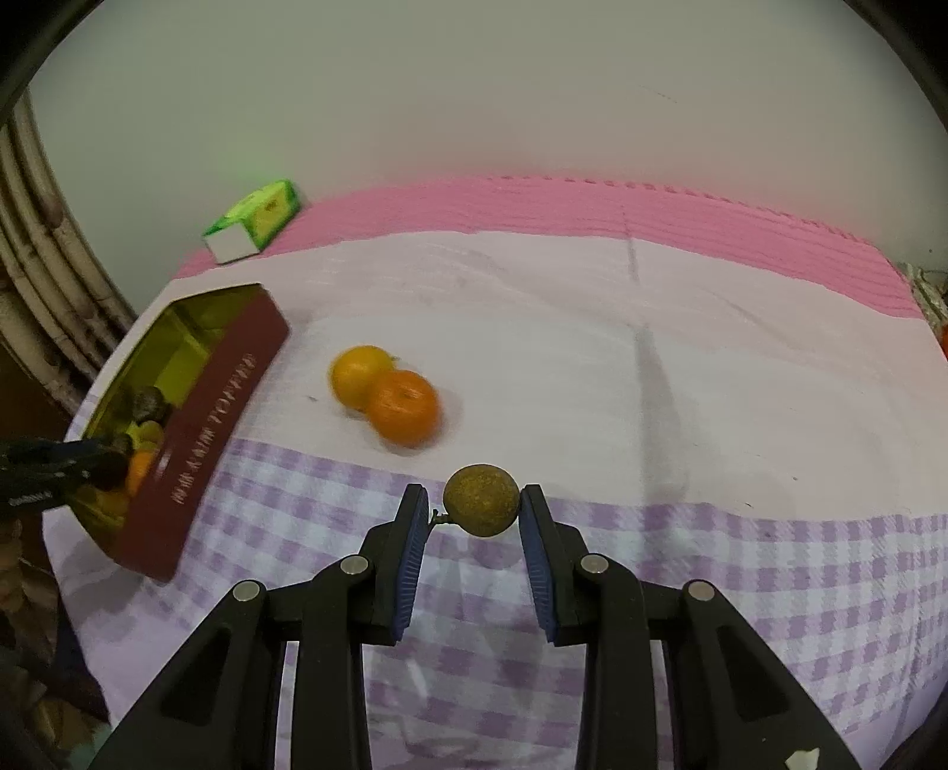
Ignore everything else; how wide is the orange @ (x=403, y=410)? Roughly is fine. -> 0.04 m
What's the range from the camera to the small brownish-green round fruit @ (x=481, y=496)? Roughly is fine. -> 0.11 m
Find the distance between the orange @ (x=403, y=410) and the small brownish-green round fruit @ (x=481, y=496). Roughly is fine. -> 0.08 m
